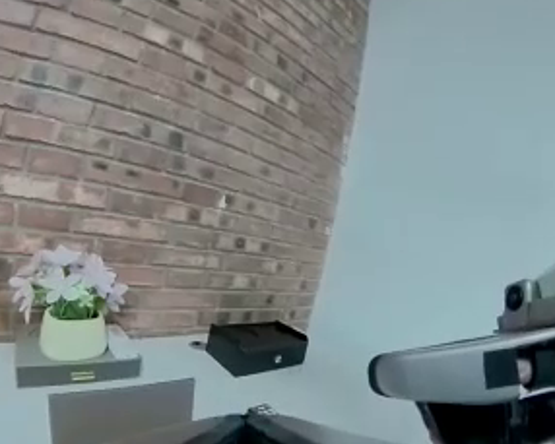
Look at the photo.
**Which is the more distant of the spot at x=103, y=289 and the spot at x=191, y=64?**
the spot at x=191, y=64

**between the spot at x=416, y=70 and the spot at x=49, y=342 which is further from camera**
the spot at x=416, y=70

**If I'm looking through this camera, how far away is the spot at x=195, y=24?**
698 millimeters

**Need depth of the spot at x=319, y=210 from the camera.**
1120 millimeters

